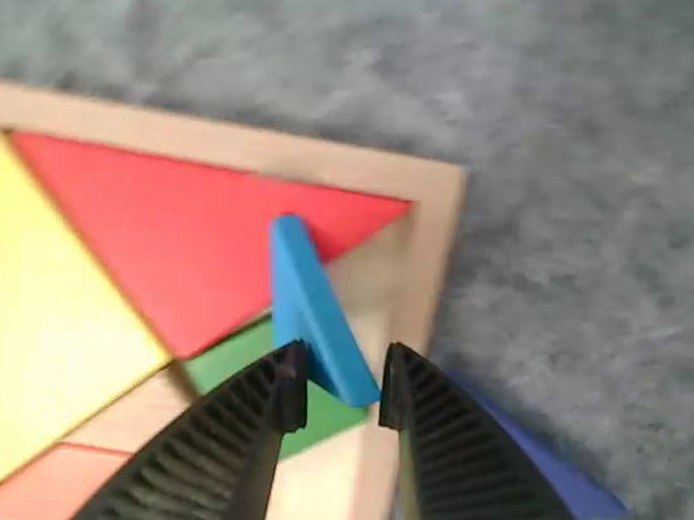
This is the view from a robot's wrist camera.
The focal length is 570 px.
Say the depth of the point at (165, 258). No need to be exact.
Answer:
14cm.
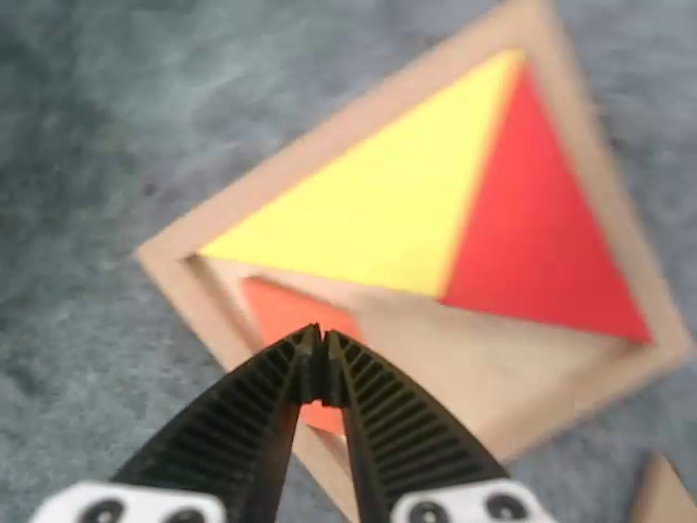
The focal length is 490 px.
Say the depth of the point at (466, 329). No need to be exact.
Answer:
15cm.
